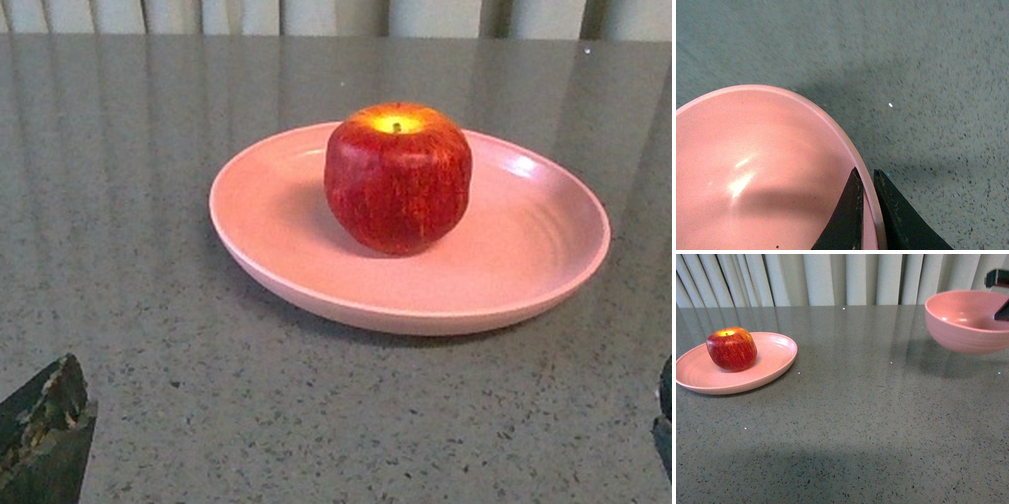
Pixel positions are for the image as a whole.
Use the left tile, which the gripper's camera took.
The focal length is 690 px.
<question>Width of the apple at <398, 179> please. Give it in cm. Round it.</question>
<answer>7 centimetres</answer>
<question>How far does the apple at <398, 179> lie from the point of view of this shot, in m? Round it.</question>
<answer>0.30 metres</answer>
